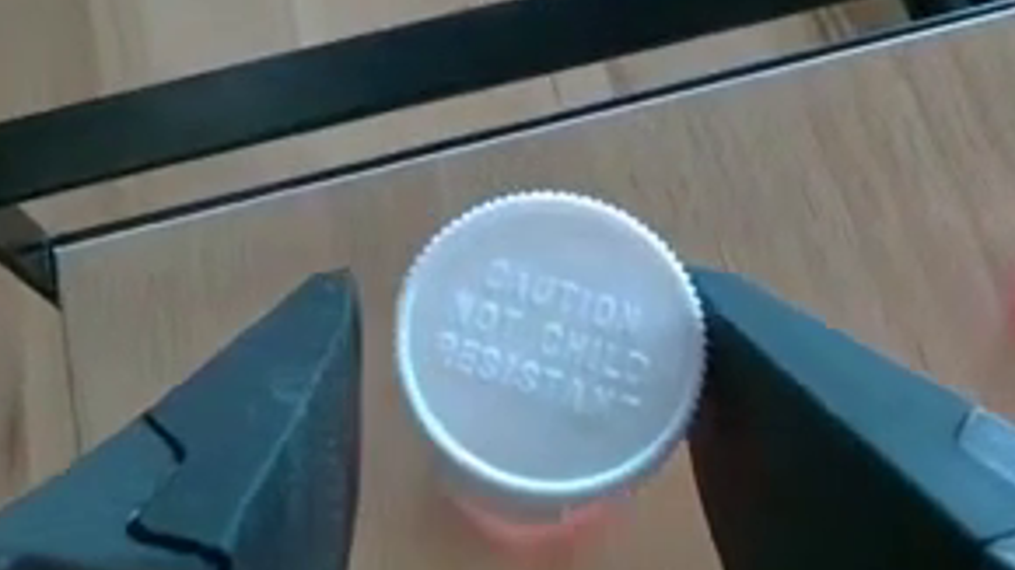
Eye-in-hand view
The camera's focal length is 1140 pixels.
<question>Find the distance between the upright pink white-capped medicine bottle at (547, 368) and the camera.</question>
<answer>9.4 cm</answer>
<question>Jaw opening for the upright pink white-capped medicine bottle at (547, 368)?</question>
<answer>2.6 cm</answer>
